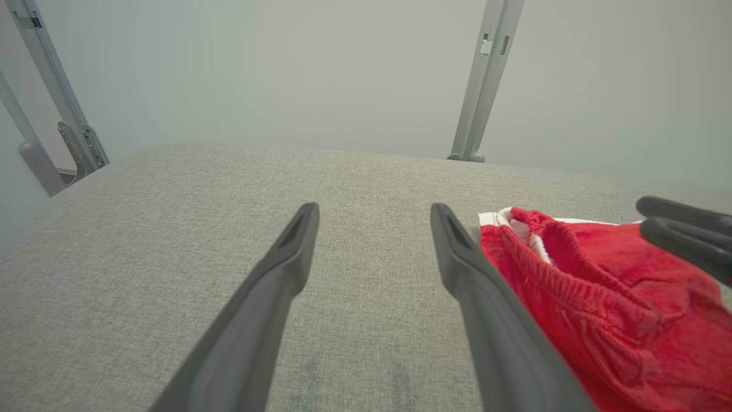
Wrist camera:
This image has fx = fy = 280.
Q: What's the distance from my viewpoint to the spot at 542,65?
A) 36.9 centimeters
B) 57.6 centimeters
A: B)
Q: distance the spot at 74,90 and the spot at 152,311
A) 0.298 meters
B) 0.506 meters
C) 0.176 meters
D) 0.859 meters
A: D)
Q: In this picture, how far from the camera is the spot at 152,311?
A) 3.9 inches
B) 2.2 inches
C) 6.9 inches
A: C)
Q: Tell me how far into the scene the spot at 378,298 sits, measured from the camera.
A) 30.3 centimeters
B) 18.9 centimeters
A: B)
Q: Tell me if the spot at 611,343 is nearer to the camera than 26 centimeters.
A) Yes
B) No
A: A)
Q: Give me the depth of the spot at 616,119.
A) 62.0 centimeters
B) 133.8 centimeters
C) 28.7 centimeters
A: A)
